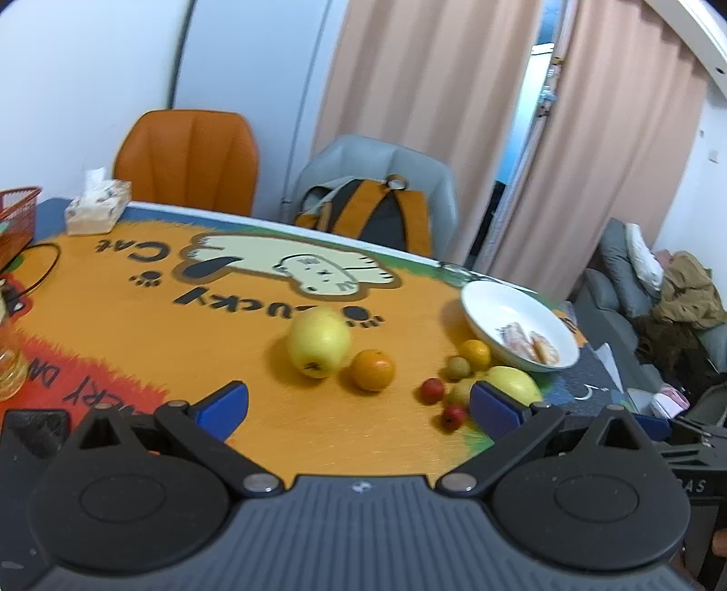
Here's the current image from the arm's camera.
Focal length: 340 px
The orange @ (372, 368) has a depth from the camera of 31.3 cm.
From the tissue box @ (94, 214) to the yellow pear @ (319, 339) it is 43.9 cm.
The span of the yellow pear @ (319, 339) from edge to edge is 5.6 cm.
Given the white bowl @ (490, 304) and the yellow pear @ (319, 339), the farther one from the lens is the white bowl.
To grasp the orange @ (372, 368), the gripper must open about 4.3 cm.
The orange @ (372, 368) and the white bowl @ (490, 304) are 29.0 cm apart.
